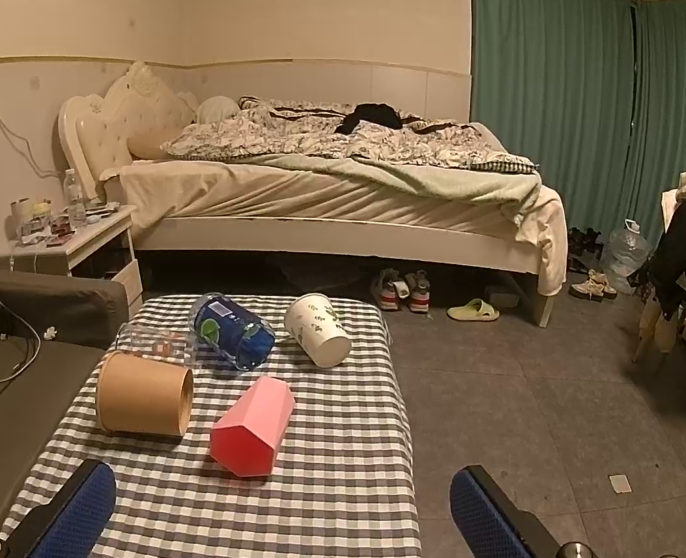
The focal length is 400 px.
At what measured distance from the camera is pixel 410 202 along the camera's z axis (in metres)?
1.510

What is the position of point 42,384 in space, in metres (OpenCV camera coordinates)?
(-0.660, 0.209, 0.683)

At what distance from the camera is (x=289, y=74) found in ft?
8.704

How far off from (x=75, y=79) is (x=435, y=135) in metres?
1.816

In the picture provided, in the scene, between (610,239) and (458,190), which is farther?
(610,239)

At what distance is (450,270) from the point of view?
75.03 inches

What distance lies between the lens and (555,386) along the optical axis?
1.324 meters

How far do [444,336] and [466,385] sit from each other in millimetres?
298

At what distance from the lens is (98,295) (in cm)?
82.2

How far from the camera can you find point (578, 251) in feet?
9.258

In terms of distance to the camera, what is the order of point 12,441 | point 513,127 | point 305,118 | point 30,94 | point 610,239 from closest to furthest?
point 12,441 → point 30,94 → point 305,118 → point 610,239 → point 513,127

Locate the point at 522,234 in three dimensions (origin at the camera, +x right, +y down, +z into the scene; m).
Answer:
(0.725, -0.199, 1.511)

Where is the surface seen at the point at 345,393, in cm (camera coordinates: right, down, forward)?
(0.4, 13.5, 46.4)

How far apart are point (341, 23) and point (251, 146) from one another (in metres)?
1.681

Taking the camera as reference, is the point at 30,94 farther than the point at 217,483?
Yes

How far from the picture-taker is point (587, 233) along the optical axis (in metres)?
2.937

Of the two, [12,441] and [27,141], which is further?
[27,141]

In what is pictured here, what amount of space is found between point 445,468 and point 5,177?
1731 millimetres

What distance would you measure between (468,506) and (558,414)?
135.3cm

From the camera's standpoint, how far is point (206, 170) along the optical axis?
4.930 ft

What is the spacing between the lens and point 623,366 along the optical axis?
1478 mm

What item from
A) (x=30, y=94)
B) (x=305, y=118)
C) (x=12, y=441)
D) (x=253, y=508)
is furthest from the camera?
(x=305, y=118)

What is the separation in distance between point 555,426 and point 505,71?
2627 millimetres
